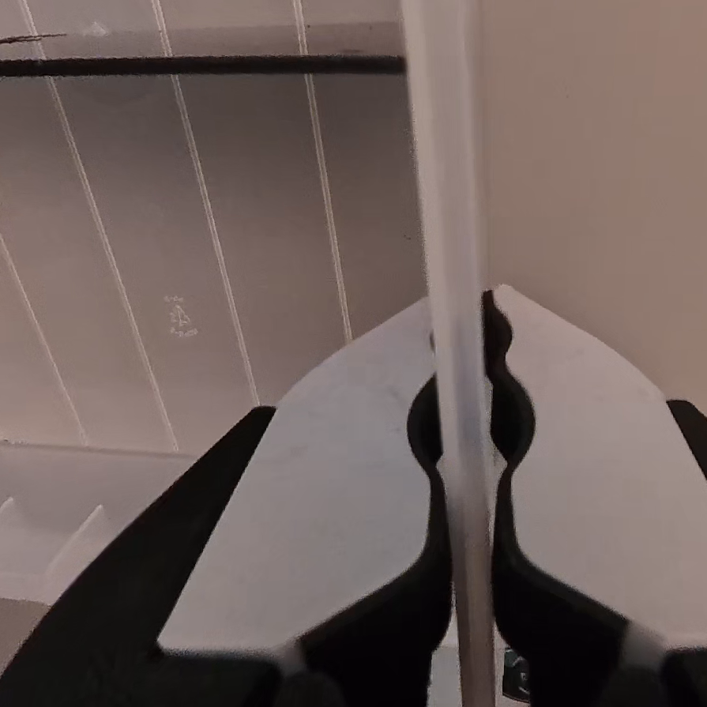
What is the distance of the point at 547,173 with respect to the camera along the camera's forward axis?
149mm

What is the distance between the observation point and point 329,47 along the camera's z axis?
152mm

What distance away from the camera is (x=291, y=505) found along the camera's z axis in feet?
0.273

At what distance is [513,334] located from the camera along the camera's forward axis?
10.9 cm

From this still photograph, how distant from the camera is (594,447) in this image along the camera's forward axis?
3.25 inches

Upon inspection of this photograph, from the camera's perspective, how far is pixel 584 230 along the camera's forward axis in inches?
6.02

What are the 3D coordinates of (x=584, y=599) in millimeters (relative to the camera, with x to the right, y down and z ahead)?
(25, 26, 65)

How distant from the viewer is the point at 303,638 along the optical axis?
0.068 meters

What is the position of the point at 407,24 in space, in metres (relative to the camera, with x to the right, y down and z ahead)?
(0.007, -0.035, 0.067)

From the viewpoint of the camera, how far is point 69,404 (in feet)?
0.810

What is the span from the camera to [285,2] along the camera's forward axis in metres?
0.152

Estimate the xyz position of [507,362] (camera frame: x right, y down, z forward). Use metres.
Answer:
(0.027, 0.001, 0.102)
